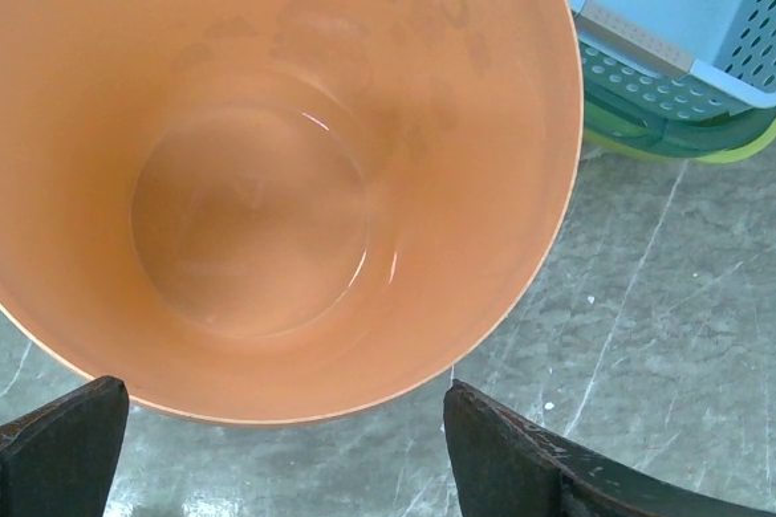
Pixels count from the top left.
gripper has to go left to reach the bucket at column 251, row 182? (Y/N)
Y
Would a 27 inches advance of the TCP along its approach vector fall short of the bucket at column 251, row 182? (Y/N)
N
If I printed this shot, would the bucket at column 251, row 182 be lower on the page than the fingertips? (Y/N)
N
